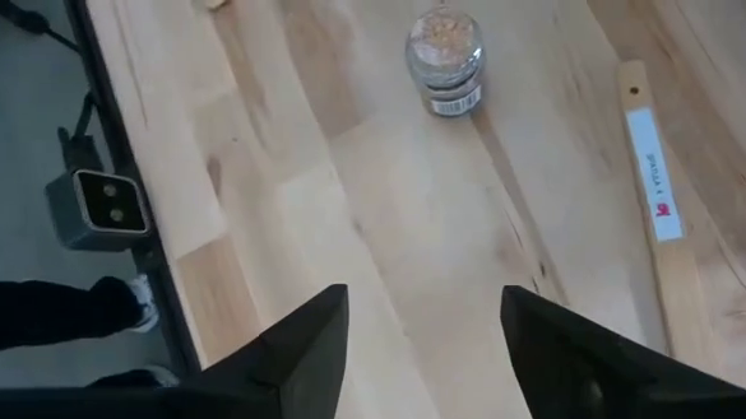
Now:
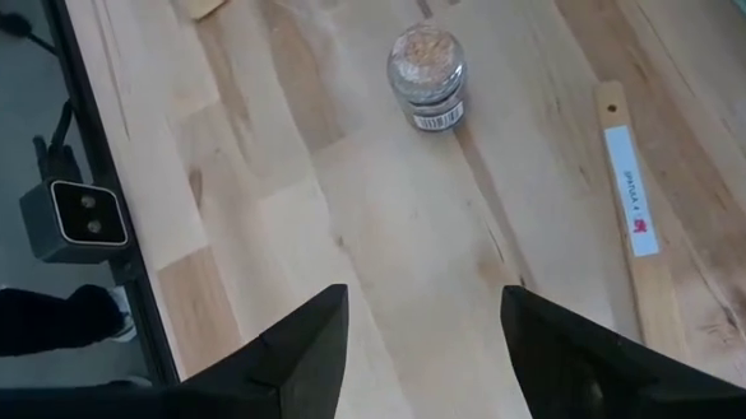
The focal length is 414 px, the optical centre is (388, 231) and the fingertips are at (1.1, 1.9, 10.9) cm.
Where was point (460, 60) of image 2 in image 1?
[478, 42]
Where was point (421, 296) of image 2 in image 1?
[439, 283]
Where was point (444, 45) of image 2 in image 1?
[463, 26]
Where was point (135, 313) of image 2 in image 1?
[158, 302]
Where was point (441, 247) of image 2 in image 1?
[460, 235]
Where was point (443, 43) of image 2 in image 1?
[461, 25]
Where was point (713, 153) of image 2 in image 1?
[740, 133]
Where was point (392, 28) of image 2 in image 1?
[408, 12]
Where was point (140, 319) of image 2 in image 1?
[163, 307]
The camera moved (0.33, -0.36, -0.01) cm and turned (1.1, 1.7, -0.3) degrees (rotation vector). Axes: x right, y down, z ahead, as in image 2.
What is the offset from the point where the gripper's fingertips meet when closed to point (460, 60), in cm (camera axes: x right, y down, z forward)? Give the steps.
Same point in image 1: (478, 42)
Lens distortion: small
Corrected for the turn = (478, 42) rotated by (-1.1, -1.7, 0.3) degrees = (465, 53)
Disparity in y = 53 − 60 = -7 px, too small to triangulate
Depth ≈ 20.0 cm
Right of the camera = (x − centre x) × depth ÷ focal length = (460 − 388) × 20.0 ÷ 414 = 3.5 cm
Down from the camera = (y − centre y) × depth ÷ focal length = (60 − 231) × 20.0 ÷ 414 = -8.3 cm
From the fingertips = (right, down, depth) − fingertips = (3.5, -8.3, 20.0) − (1.1, 1.9, 10.9) = (2.4, -10.2, 9.1) cm
Between the fingers? no
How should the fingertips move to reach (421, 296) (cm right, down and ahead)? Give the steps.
Same point in image 1: (439, 283)
Lens distortion: small
Corrected for the turn = (439, 283) rotated by (-1.1, -1.7, 0.3) degrees = (426, 291)
Disparity in x = 426 − 421 = 5 px, too small to triangulate
Depth ≈ 24.7 cm
Right of the camera = (x − centre x) × depth ÷ focal length = (421 − 388) × 24.7 ÷ 414 = 2.0 cm
Down from the camera = (y − centre y) × depth ÷ focal length = (296 − 231) × 24.7 ÷ 414 = 3.9 cm
From the fingertips = (right, down, depth) − fingertips = (2.0, 3.9, 24.7) − (1.1, 1.9, 10.9) = (0.9, 2.0, 13.8) cm
Between the fingers? no
